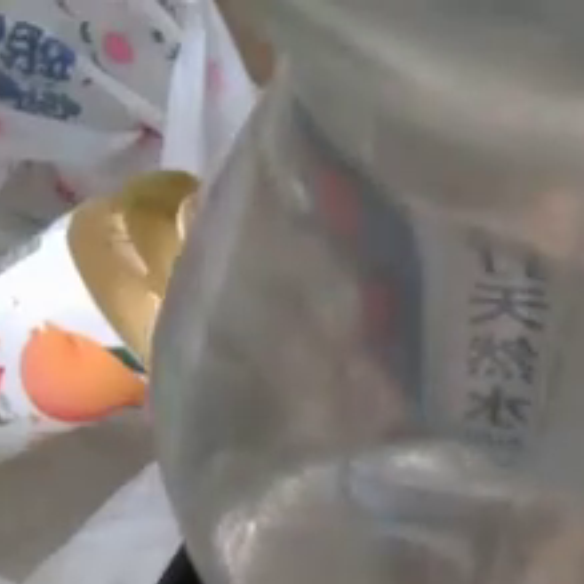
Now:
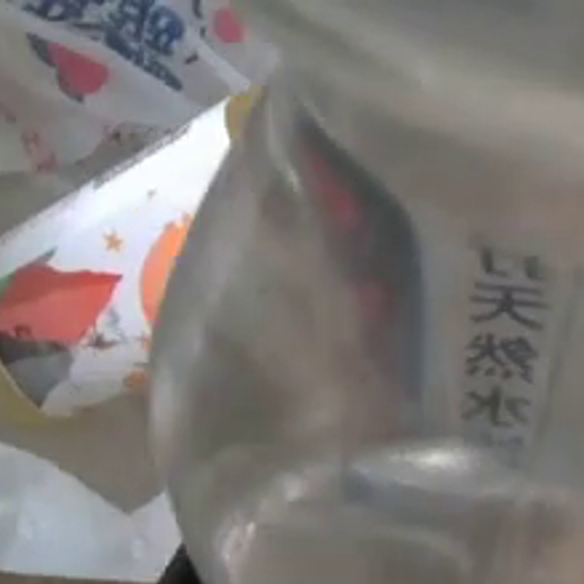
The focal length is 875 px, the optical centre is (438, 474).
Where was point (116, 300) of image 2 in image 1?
[3, 387]
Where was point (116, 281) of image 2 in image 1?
[0, 372]
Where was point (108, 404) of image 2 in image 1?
[16, 461]
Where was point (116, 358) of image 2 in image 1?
[14, 431]
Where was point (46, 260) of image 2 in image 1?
out of view
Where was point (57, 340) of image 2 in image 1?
out of view
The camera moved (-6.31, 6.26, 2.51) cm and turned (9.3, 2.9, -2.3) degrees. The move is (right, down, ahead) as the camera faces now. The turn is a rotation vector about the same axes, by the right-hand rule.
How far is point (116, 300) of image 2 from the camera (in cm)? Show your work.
Same point in image 1: (3, 387)
Lens distortion: small
Corrected for the turn = (3, 387) rotated by (-9.3, -2.9, 2.3) degrees = (-50, 510)
Shift in y = 510 - 300 = 210 px
Pixels from centre = 510 - 474 = 36 px
Depth = (focal length * move down - pixels from centre * move ahead) / shift = (875 * 6.26 - 36 * 2.51) / 210 = (5477.5 - 90.36) / 210 = 5387.14 / 210 = 25.7 cm
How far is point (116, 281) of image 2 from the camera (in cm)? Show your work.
Same point in image 1: (0, 372)
Lens distortion: small
Corrected for the turn = (0, 372) rotated by (-9.3, -2.9, 2.3) degrees = (-52, 495)
Shift in y = 495 - 281 = 214 px
Pixels from centre = 495 - 474 = 21 px
Depth = (focal length * move down - pixels from centre * move ahead) / shift = (875 * 6.26 - 21 * 2.51) / 214 = (5477.5 - 52.71) / 214 = 5424.79 / 214 = 25.3 cm
